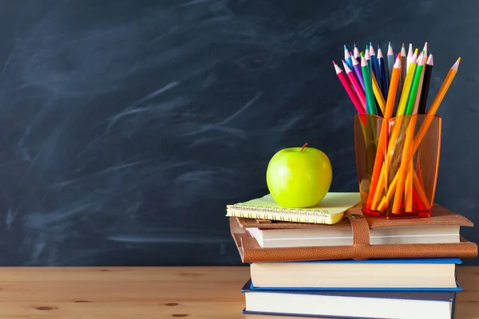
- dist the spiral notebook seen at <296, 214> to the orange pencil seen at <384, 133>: 12.8 cm
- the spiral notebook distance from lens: 85.6 cm
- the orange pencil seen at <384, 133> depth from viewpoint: 88.0 cm
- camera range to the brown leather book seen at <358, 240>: 84.0 cm
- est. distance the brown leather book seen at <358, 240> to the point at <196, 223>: 29.6 cm
